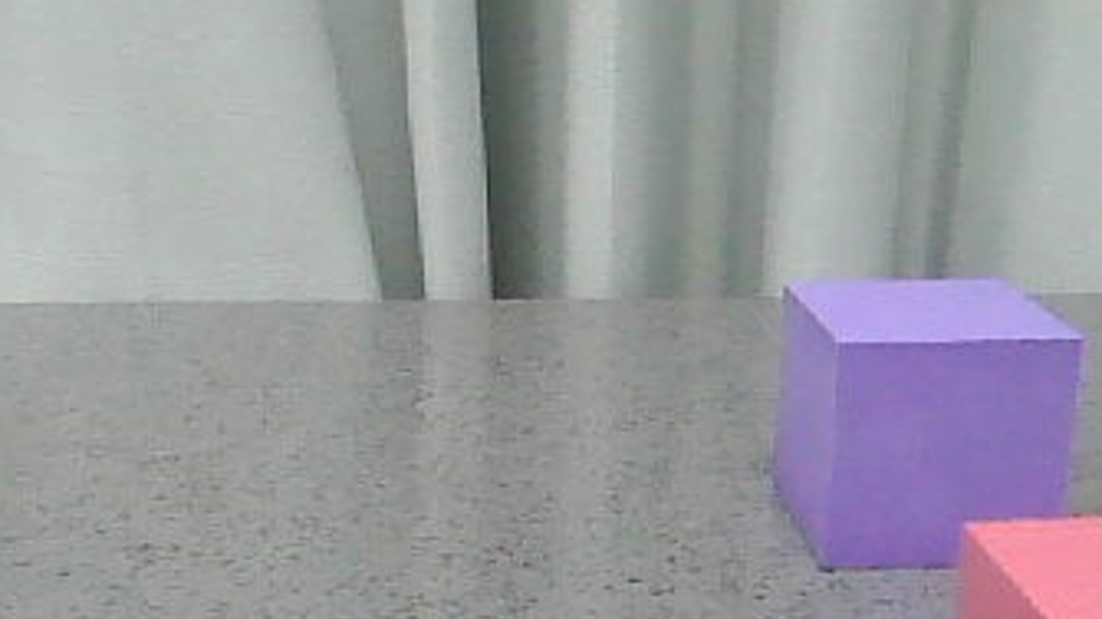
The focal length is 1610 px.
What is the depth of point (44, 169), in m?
0.633
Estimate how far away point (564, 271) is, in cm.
67.8
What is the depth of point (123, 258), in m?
0.646
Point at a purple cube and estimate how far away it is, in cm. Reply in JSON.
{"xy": [932, 390], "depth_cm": 39.0}
